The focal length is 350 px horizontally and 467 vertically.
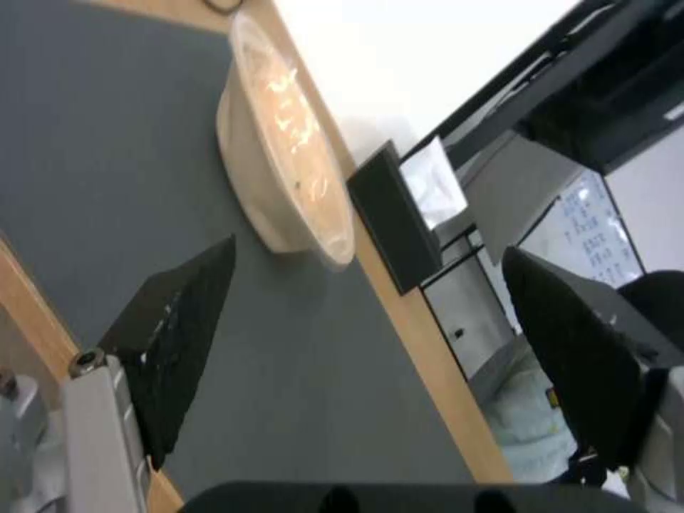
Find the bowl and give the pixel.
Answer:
[284, 164]

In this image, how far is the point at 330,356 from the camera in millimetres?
371

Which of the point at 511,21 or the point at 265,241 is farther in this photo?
the point at 511,21

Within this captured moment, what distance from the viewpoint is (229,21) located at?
1.588 feet

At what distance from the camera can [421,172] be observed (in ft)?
2.22

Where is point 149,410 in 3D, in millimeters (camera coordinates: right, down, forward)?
(-44, 26, 78)

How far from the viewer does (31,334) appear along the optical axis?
0.17 meters

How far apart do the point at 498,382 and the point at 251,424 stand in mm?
1311

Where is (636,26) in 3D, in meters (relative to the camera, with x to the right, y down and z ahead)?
(0.623, -0.366, 0.719)

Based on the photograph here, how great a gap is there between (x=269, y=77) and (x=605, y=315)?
0.36 metres

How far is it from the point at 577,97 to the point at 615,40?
3.98 inches

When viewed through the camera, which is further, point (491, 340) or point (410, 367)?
point (491, 340)

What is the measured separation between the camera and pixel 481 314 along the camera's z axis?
9.813ft

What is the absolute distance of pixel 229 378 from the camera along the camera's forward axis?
0.24m

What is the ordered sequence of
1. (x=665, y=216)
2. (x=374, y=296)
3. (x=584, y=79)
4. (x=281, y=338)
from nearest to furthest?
1. (x=281, y=338)
2. (x=374, y=296)
3. (x=584, y=79)
4. (x=665, y=216)

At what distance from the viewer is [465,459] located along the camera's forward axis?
621mm

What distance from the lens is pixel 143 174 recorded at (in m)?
0.25

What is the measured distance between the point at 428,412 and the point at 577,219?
2.48 metres
